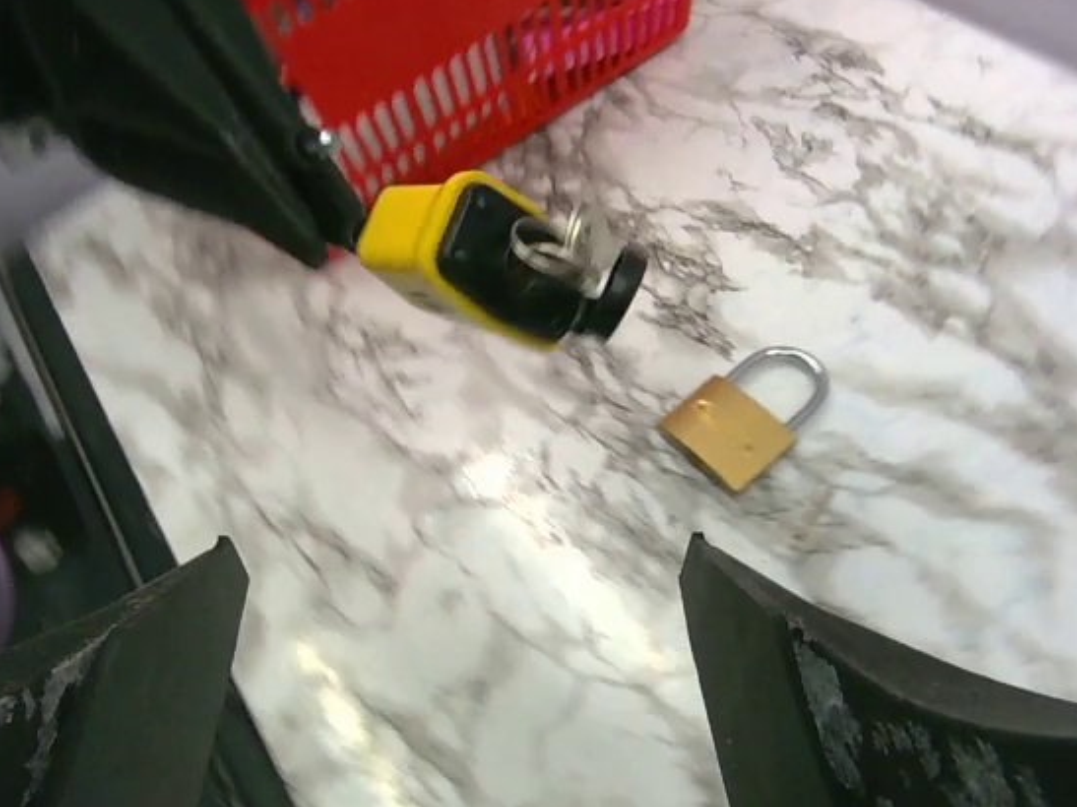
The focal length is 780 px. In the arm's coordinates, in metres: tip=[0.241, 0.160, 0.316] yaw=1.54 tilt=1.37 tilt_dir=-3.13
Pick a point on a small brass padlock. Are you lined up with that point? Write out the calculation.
Small brass padlock: at (719, 424)
Where the gripper would land if lowered vertically: (593, 767)
Error right in the image ≈ 0.091 m
Error up in the image ≈ 0.187 m
Image right, in the arm's axes = (cos(yaw), sin(yaw)) = (cos(1.54), sin(1.54)) = (0.031, 1.000)
Image up, in the arm's axes = (-sin(yaw), cos(yaw)) = (-1.000, 0.031)
Move = error right × image right + error up × image up = 0.091 × (0.031, 1.000) + 0.187 × (-1.000, 0.031) = (-0.184, 0.097) m
Target = tip + move = (0.241, 0.160) + (-0.184, 0.097) = (0.057, 0.257) m
Length of the move = √((-0.184)² + 0.097²) = 0.208 m
Lined up (within 0.02 m)? 0.208 ≥ 0.02, so no
